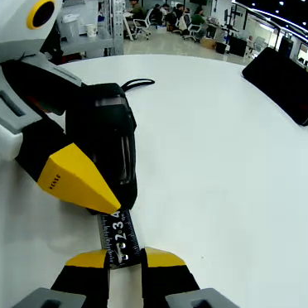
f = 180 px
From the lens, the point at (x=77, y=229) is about 4.9 inches away.
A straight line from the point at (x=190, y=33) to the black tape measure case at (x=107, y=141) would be 192.2 inches long.
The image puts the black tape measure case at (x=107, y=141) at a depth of 4.0 inches.
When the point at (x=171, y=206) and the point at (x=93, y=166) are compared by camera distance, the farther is the point at (x=171, y=206).
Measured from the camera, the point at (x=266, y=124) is 10.9 inches away.
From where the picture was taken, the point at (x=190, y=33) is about 146.4 inches away.
